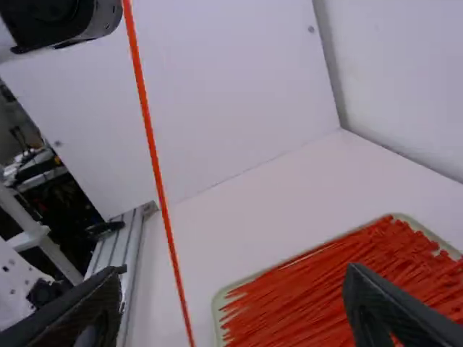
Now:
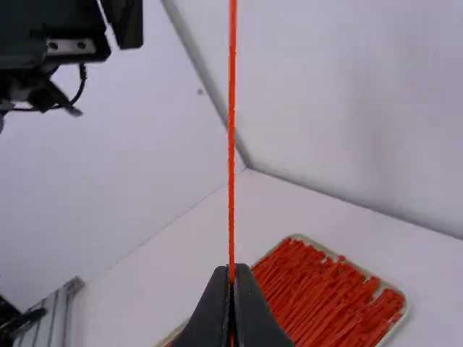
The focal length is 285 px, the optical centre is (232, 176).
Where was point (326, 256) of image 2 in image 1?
[440, 249]
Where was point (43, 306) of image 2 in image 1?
[122, 219]
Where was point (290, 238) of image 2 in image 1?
[391, 216]
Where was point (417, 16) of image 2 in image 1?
out of view
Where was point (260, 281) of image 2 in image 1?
[349, 255]
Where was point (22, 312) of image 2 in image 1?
[105, 220]
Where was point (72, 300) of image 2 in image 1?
[147, 221]
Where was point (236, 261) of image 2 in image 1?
[319, 225]
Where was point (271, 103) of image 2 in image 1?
[406, 50]
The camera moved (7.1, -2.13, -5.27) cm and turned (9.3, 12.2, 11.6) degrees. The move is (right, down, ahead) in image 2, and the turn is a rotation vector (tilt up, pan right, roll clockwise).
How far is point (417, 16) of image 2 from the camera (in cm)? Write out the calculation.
Match in image 1: out of view, so can't triangulate
Estimated depth ≈ 33.5 cm
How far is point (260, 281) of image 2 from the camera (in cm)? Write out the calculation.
Match in image 1: (349, 255)
Lens distortion: small
Corrected for the turn = (349, 255) rotated by (-9.3, -12.2, -11.6) degrees = (305, 281)
Parallax in x = 305 − 260 = 45 px
Pixels from centre = 305 − 232 = 73 px
Depth = (focal length × move right − pixels from centre × move ahead) / parallax = (285 × 7.1 − 73 × (-5.27)) / 45 = (2023.5 − (-384.71)) / 45 = 2408.21 / 45 = 53.5 cm
